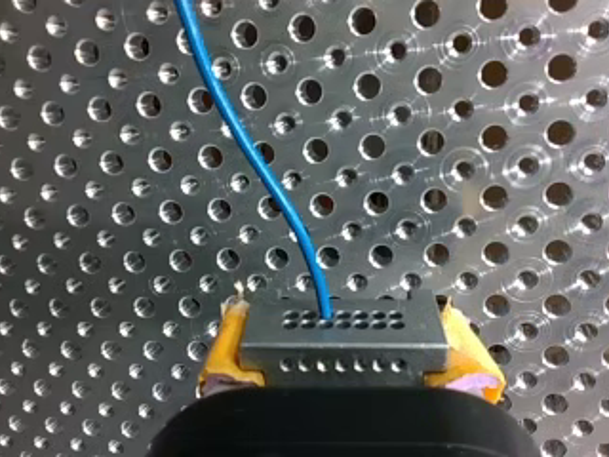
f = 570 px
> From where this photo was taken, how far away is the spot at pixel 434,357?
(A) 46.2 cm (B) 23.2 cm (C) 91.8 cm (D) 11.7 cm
(D) 11.7 cm
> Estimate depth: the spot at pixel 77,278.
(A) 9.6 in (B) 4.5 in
(A) 9.6 in
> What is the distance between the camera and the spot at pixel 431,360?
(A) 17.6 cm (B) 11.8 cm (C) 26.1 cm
(B) 11.8 cm
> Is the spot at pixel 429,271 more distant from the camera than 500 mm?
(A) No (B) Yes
(A) No
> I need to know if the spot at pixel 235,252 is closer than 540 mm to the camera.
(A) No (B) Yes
(B) Yes
